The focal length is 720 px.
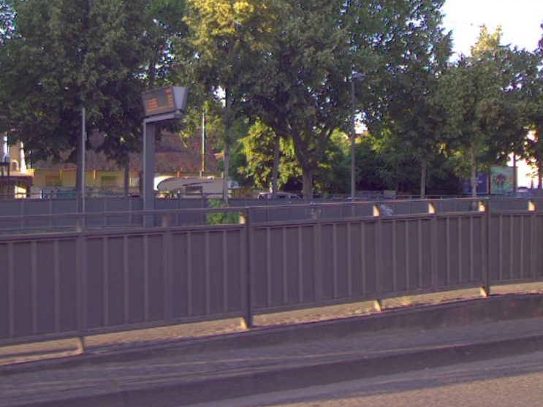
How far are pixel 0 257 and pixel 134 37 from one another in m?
24.4

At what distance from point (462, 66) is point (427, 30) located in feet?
54.6

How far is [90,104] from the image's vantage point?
27.7m

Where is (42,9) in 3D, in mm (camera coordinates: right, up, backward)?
(-9431, 7715, -28605)

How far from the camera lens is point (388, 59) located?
45.5 m

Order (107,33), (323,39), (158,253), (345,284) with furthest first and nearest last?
(323,39), (107,33), (345,284), (158,253)

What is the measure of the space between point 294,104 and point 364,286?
27.6m

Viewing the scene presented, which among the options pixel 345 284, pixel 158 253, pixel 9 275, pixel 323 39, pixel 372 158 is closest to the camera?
pixel 9 275

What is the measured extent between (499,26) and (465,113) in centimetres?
309

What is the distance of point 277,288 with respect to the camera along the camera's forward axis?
619 cm

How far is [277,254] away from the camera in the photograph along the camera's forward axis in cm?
616

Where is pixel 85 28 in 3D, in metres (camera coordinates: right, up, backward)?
(-7.47, 6.75, -27.96)

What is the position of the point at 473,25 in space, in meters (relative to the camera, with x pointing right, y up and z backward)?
(6.80, 5.86, -25.11)

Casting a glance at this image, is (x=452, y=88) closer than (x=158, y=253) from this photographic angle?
No

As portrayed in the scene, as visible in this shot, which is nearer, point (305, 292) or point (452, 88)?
point (305, 292)

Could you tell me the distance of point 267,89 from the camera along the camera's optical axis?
3382 cm

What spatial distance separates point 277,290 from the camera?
20.2ft

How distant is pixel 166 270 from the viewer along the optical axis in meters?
5.52

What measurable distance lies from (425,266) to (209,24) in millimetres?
12990

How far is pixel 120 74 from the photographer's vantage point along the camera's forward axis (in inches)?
1155

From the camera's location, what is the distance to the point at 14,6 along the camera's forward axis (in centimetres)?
2862

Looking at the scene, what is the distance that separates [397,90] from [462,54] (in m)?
16.4

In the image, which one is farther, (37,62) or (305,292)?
(37,62)
